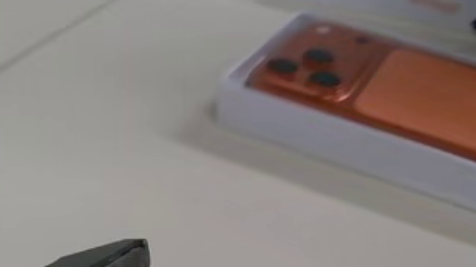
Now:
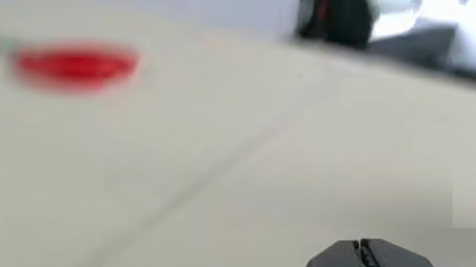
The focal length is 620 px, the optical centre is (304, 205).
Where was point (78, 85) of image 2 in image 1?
out of view
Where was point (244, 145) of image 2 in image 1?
out of view
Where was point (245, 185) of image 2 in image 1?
out of view
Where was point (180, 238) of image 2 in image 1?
out of view
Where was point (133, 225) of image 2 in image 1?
out of view
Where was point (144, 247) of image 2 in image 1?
out of view
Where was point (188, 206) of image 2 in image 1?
out of view
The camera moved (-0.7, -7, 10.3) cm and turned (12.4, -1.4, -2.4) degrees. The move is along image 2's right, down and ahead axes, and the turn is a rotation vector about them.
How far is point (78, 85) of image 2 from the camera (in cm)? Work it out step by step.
Same point in image 1: out of view, so can't triangulate
Depth ≈ 46.0 cm
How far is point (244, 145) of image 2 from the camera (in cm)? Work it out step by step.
Same point in image 1: out of view, so can't triangulate
Depth ≈ 40.5 cm
